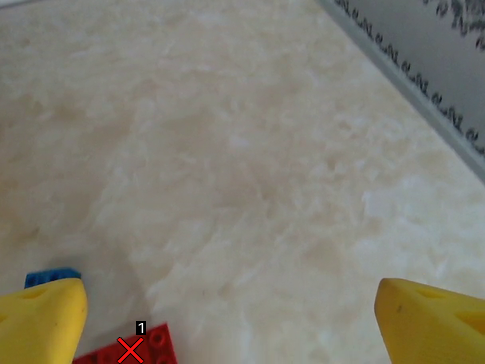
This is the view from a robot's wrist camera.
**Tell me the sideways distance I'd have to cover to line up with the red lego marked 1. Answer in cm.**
left 6.4

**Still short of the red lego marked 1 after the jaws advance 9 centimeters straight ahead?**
No.

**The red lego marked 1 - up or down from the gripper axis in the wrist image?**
down

